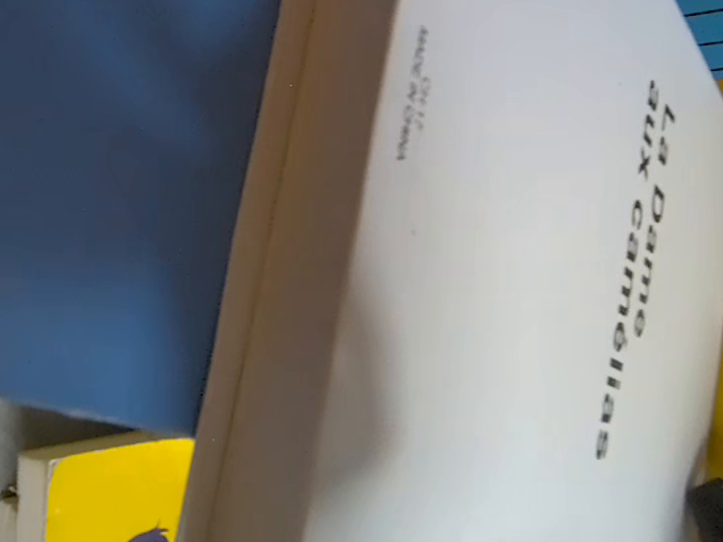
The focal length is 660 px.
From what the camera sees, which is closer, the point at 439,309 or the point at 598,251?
the point at 439,309

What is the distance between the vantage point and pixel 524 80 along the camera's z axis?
156mm

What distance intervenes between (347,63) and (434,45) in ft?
0.054

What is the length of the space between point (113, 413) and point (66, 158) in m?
0.038

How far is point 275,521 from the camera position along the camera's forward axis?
105mm

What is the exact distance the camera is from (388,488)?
121mm

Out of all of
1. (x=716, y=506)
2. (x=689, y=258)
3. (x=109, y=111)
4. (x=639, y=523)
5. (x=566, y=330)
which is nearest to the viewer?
(x=109, y=111)

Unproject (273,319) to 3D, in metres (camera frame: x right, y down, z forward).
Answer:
(-0.015, 0.008, 0.113)

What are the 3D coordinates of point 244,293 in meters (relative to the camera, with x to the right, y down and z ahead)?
(-0.021, 0.004, 0.117)

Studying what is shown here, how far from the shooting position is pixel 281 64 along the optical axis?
0.122m

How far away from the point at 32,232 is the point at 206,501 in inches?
2.03

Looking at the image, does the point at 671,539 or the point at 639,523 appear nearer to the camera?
the point at 639,523

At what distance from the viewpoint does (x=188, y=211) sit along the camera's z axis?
0.356 feet

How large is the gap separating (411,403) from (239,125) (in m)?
0.055

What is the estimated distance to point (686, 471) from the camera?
30.2 cm

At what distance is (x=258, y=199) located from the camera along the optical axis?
119mm

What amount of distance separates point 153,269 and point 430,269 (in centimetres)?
5.0

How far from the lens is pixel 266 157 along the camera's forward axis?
0.120 m

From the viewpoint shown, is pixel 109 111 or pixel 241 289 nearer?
pixel 109 111

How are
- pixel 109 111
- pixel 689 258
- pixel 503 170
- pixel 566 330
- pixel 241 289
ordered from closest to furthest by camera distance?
pixel 109 111 → pixel 241 289 → pixel 503 170 → pixel 566 330 → pixel 689 258

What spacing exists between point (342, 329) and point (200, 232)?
28 millimetres

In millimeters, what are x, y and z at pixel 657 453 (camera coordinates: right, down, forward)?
(92, 55, 266)

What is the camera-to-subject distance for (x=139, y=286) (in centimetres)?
10.1
